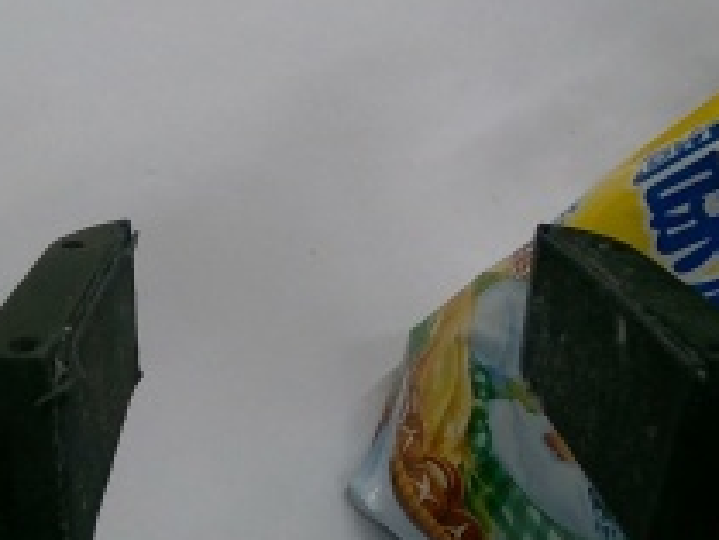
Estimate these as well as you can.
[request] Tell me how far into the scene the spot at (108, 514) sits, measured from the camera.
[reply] 196 mm
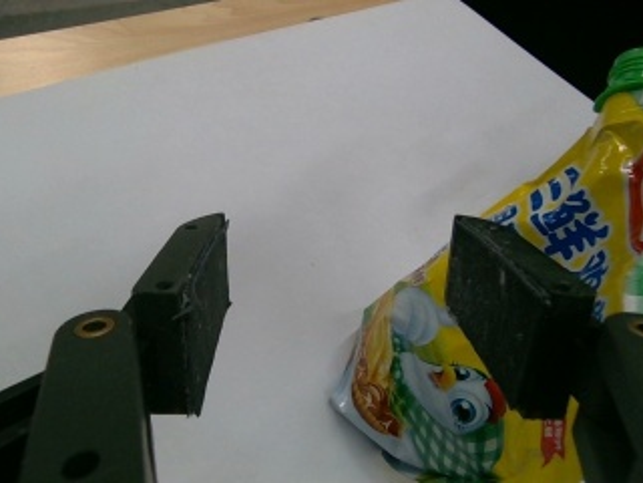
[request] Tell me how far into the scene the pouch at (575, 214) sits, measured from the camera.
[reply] 160 mm
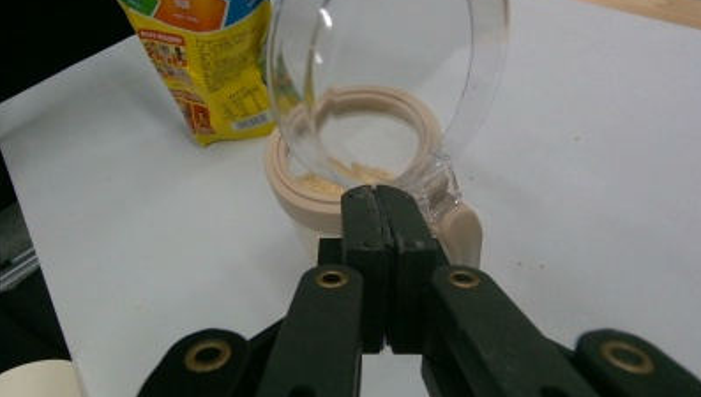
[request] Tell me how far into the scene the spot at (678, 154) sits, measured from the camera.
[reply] 245 mm
